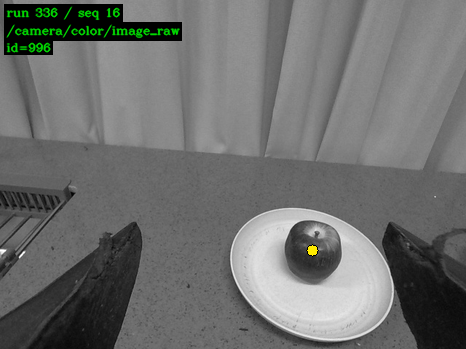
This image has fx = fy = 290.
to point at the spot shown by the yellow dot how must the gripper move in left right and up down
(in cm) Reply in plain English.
Approximately 9.4 cm to the right and 20.0 cm down.
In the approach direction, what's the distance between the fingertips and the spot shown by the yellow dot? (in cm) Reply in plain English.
That'd be 19.9 cm.
